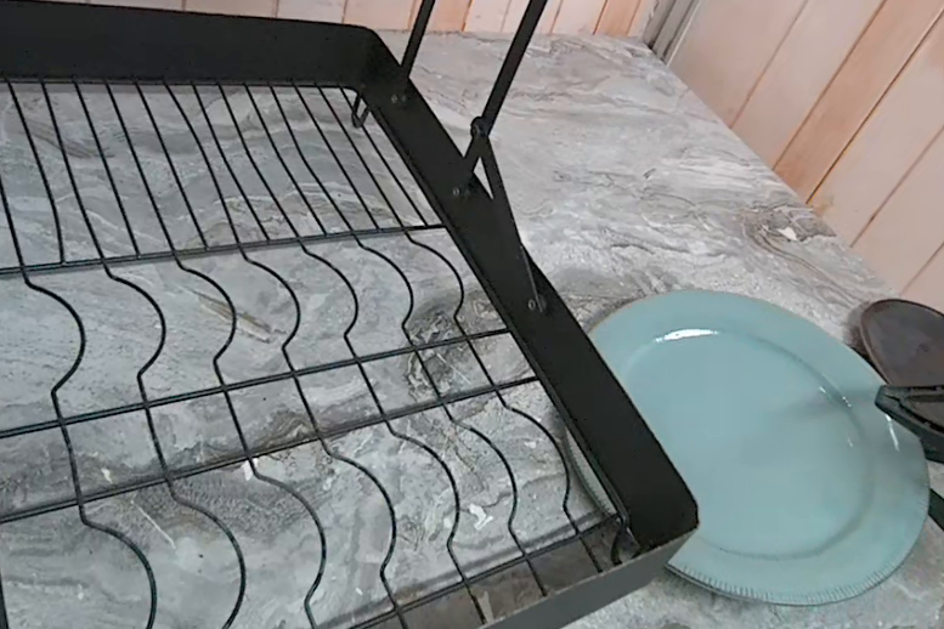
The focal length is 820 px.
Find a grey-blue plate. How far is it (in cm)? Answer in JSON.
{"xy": [801, 469], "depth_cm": 53.6}
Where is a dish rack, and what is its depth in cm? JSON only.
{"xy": [299, 413], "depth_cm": 43.0}
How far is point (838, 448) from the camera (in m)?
0.553
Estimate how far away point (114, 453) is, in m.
0.377
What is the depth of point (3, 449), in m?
0.360
